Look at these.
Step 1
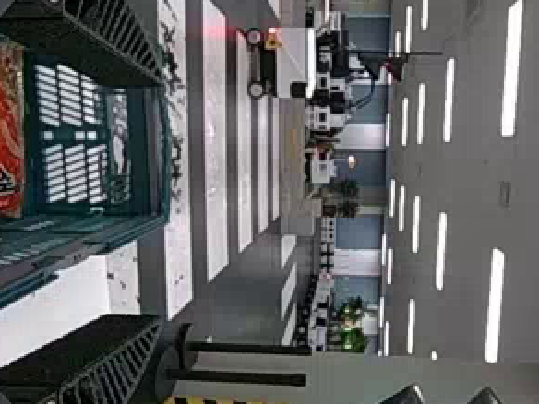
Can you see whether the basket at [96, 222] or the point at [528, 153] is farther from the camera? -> The point at [528, 153]
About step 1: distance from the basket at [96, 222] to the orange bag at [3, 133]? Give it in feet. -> 0.4 feet
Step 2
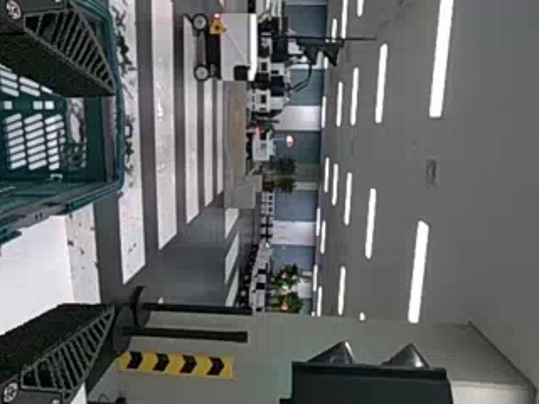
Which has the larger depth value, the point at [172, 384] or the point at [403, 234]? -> The point at [403, 234]
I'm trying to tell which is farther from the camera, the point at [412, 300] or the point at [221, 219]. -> The point at [221, 219]
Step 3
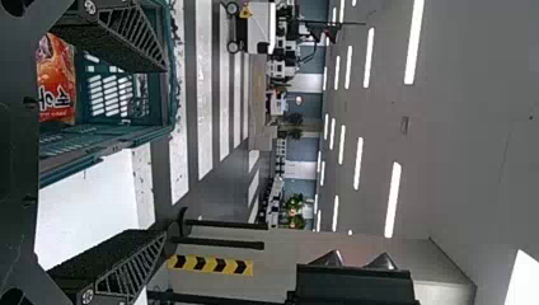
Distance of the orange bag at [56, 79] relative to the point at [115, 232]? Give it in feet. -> 1.1 feet
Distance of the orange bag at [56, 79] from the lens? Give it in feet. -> 1.2 feet
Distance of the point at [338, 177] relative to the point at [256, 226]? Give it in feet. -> 21.0 feet
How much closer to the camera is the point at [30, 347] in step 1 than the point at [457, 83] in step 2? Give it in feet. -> 9.9 feet
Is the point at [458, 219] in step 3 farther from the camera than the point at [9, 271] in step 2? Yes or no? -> Yes
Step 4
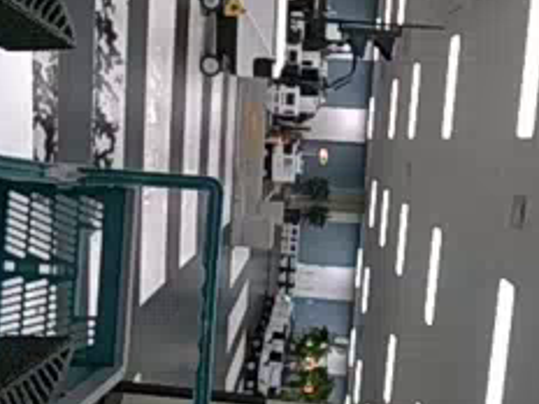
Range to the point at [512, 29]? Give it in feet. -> 14.5 feet
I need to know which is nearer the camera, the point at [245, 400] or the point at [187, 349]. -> The point at [245, 400]
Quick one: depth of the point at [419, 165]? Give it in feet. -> 25.4 feet
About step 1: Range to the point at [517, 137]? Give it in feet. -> 11.5 feet
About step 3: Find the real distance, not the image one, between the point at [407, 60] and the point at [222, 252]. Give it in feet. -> 11.6 feet
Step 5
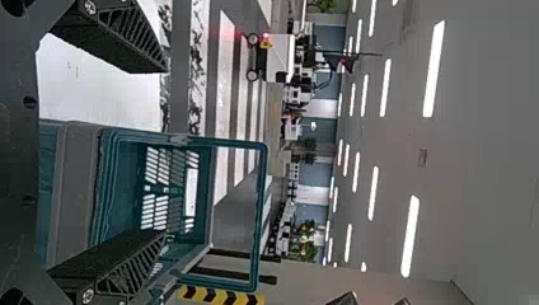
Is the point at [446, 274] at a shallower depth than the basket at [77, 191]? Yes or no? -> No
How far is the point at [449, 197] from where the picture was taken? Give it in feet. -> 10.1 feet
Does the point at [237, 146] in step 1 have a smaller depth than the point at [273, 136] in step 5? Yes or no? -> Yes
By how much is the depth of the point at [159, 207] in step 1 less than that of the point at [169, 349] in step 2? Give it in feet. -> 6.8 feet
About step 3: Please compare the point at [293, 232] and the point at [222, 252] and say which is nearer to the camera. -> The point at [222, 252]
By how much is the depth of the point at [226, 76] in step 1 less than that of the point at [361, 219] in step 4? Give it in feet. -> 30.4 feet
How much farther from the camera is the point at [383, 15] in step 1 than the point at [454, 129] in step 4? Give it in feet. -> 20.5 feet
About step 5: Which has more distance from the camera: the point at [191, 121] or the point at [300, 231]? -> The point at [300, 231]
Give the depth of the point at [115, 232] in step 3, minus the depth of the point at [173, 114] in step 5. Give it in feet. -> -5.2 feet
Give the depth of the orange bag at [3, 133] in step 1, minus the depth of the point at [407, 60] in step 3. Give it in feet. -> -11.5 feet
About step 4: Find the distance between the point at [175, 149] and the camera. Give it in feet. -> 12.4 feet
